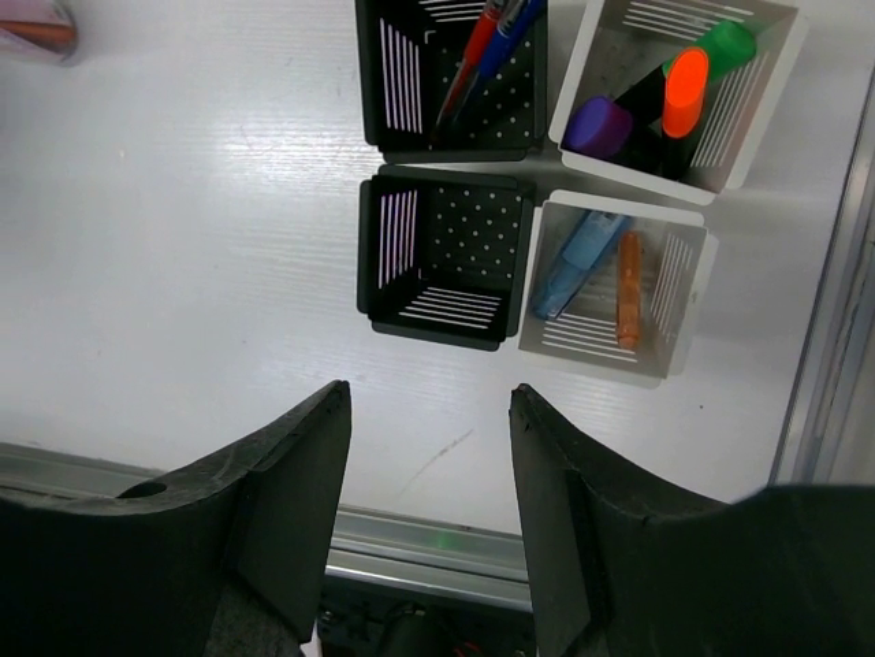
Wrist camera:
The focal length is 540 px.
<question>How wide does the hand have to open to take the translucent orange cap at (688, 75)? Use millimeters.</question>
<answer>16</answer>
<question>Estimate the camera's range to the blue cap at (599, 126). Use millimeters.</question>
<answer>238</answer>
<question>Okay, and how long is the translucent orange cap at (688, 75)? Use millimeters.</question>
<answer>39</answer>
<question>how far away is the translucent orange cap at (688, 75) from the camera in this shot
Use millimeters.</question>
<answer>224</answer>
